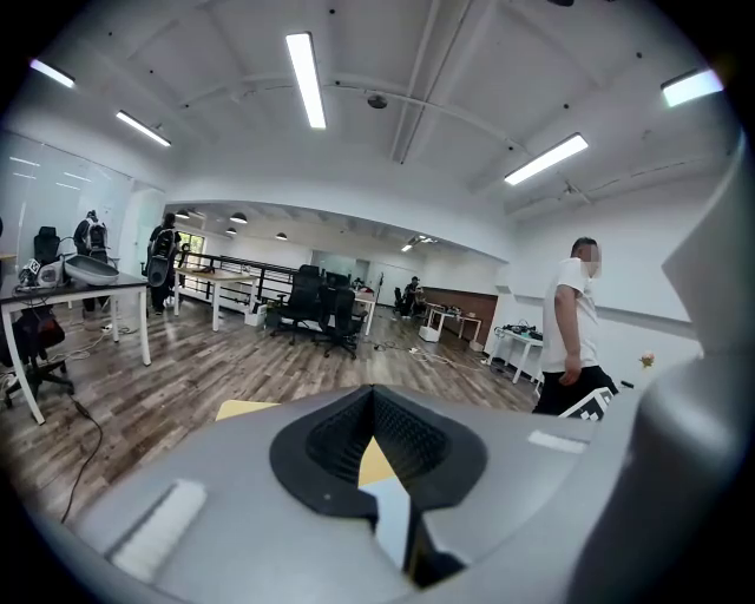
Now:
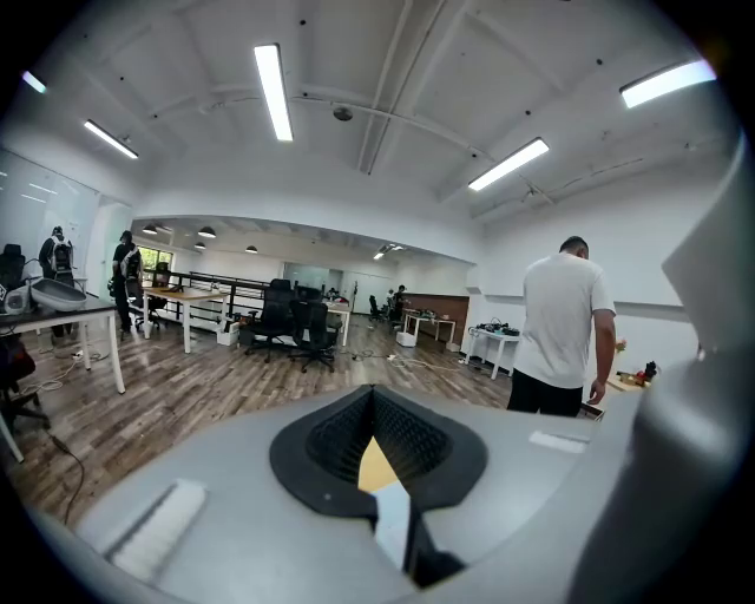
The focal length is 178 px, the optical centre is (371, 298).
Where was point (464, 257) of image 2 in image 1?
[495, 254]
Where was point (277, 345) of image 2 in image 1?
[302, 329]
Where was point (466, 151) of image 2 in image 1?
[503, 143]
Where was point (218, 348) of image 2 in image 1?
[245, 328]
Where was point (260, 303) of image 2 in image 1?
[288, 288]
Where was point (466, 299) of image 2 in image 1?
[495, 297]
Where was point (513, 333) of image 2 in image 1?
[540, 337]
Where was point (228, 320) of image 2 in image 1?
[256, 302]
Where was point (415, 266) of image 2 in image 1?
[444, 260]
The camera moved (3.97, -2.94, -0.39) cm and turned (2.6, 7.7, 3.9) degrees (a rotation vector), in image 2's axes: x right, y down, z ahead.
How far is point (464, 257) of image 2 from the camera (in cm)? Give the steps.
Same point in image 1: (495, 254)
Lens distortion: too large to triangulate
Depth ≈ 353.0 cm
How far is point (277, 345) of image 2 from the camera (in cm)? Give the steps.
Same point in image 1: (302, 329)
Lens distortion: small
Without the rotation = (302, 329) rotated by (-2.6, -7.7, -3.9) degrees = (275, 346)
Shift in x = 275 − 277 = -2 px, too small to triangulate
Depth ≈ 272.2 cm
